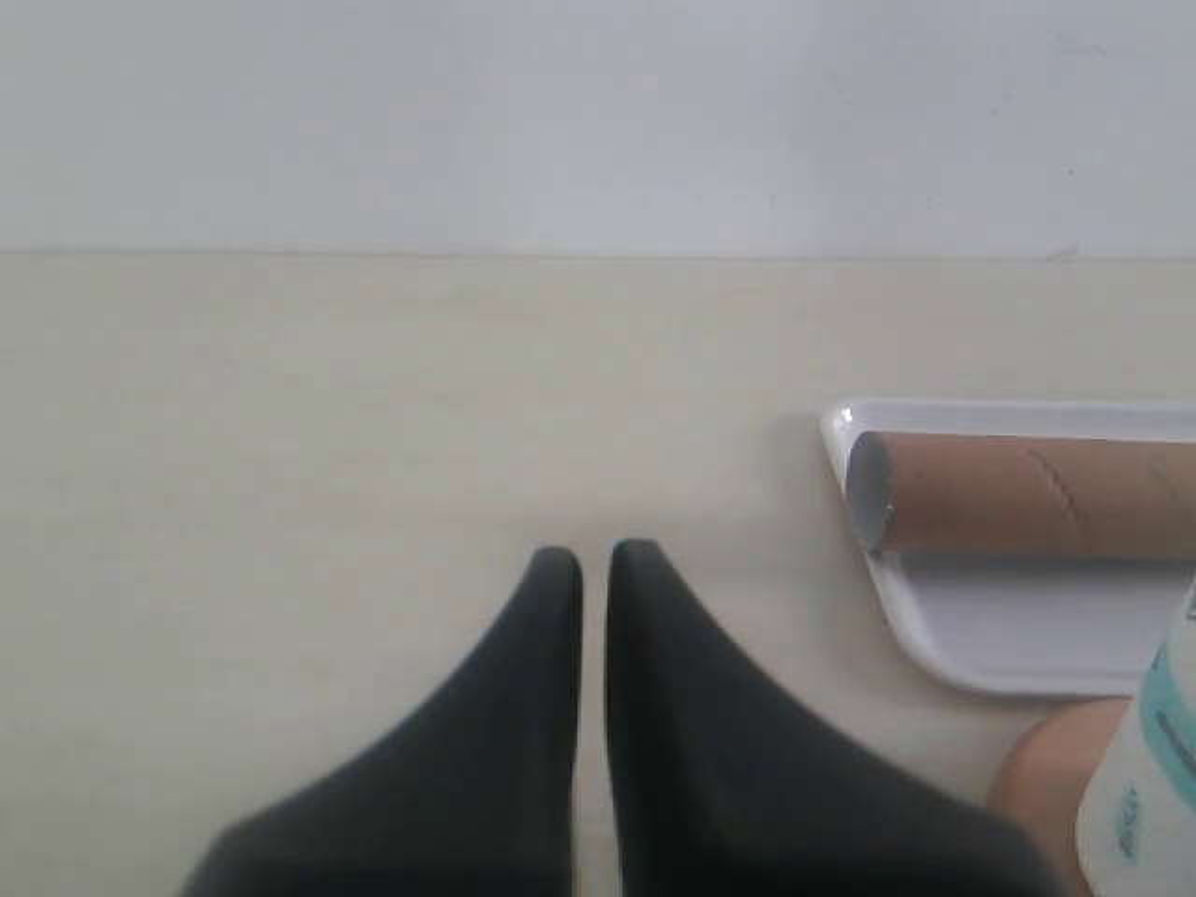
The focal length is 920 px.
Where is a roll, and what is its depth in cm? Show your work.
Pixel: (1032, 496)
Edge pixels: (1019, 553), (1023, 438)
Apparent size = √((1023 − 1019)² + (553 − 438)²) = 115 px
Physical size ≈ 4.8 cm
Distance = focal length × physical size ÷ apparent size = 920 × 4.8 ÷ 115 = 38.4 cm
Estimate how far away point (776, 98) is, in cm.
62.1
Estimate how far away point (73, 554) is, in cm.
40.4
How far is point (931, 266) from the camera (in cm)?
67.7
